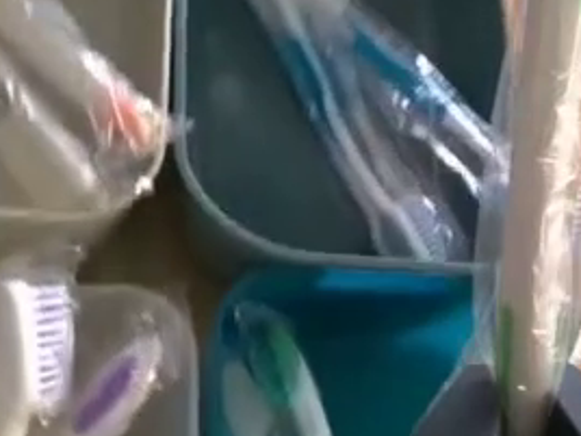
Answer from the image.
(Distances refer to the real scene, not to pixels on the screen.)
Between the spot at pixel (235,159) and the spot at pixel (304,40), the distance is 2.2 inches.
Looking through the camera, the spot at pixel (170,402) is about 7.6 inches away.
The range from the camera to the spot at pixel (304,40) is 11.3 inches.
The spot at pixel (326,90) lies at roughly 11.1 inches from the camera.
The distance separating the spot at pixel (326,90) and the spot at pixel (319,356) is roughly 4.1 inches.
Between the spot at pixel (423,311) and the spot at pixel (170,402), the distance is 3.7 inches.
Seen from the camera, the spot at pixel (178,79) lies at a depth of 8.2 inches.
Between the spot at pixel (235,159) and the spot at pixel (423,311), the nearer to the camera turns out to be the spot at pixel (423,311).
